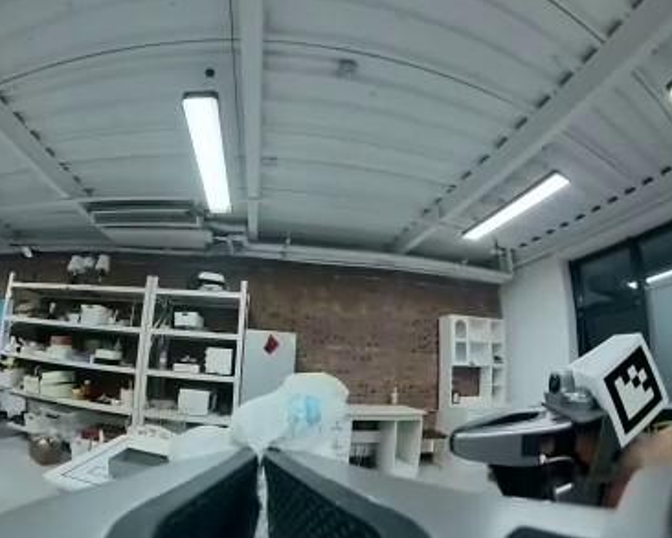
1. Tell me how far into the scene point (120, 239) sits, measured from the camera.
roughly 275.7cm
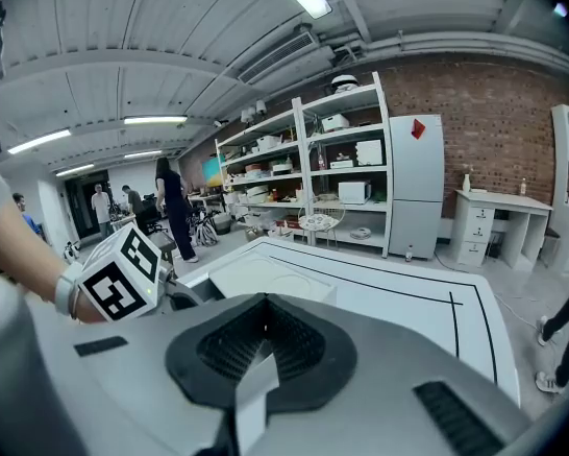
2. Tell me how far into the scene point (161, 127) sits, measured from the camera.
roughly 289.7cm
